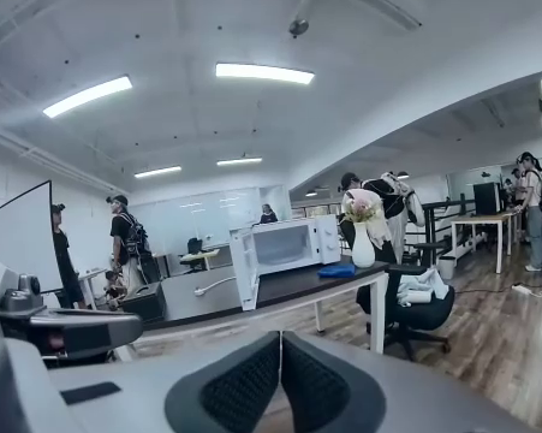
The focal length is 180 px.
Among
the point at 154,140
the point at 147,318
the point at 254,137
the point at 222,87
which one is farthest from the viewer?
the point at 254,137

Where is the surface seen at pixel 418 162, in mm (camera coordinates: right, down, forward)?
(3459, -1390, 3546)

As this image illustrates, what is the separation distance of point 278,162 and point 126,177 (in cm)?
464.3

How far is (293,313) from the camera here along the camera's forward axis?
1.86m

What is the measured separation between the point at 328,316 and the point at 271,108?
4211 mm

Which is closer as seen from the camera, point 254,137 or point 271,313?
point 271,313

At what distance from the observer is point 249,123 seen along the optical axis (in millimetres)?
4396

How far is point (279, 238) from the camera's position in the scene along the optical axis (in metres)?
0.96

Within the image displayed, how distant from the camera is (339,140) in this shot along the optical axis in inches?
140.67

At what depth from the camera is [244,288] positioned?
1.609 feet

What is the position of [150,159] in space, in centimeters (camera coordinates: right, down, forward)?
(-343.4, -172.0, 471.4)

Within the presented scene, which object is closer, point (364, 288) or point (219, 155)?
point (364, 288)

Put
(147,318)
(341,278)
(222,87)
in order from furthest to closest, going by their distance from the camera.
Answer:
(222,87), (341,278), (147,318)

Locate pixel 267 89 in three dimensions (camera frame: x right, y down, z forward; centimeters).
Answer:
(-9.1, -251.9, 330.7)

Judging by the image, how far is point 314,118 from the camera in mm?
4123

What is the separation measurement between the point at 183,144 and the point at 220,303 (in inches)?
208.71

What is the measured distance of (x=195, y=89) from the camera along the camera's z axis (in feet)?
9.88

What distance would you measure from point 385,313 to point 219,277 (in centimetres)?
94.5

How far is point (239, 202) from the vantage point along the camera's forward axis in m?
5.26

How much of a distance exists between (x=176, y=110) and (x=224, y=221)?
3009mm

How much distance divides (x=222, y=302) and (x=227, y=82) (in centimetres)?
372.6

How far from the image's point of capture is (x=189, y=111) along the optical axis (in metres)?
3.56

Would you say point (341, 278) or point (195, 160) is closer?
point (341, 278)
